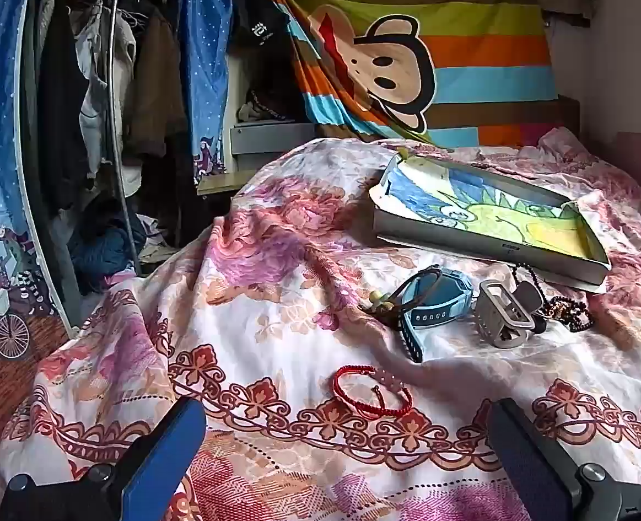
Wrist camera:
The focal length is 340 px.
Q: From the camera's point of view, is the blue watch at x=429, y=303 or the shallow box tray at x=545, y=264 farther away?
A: shallow box tray
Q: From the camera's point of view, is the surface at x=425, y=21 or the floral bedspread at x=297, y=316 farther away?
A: surface at x=425, y=21
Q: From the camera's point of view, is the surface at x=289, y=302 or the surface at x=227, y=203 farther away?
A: surface at x=227, y=203
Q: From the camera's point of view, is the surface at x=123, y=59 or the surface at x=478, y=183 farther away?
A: surface at x=123, y=59
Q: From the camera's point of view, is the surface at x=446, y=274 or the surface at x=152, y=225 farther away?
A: surface at x=152, y=225
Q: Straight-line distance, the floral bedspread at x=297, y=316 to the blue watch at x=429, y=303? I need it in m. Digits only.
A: 0.110
